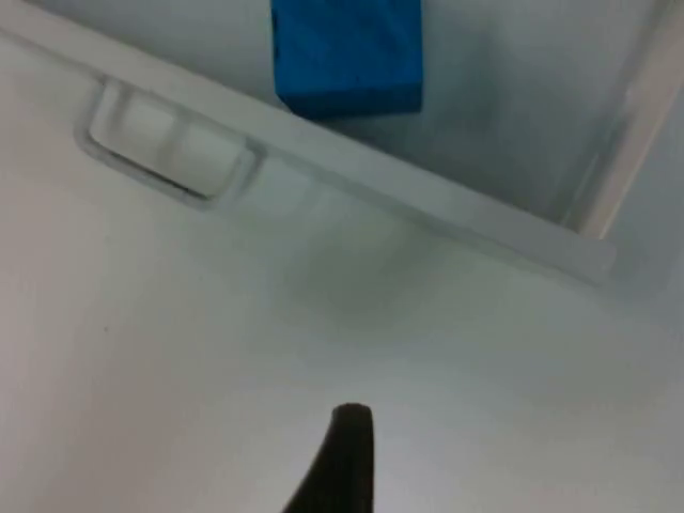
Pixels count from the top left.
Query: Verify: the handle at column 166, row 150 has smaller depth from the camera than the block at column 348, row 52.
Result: no
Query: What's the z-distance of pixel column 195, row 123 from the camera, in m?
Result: 0.274 m from the camera.
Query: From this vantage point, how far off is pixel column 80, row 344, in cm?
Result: Estimated at 26.8 cm.
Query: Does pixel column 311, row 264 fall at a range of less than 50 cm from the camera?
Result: yes
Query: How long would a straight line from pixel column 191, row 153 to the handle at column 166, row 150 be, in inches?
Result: They're about 0.4 in apart.
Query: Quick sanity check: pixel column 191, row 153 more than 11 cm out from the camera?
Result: yes
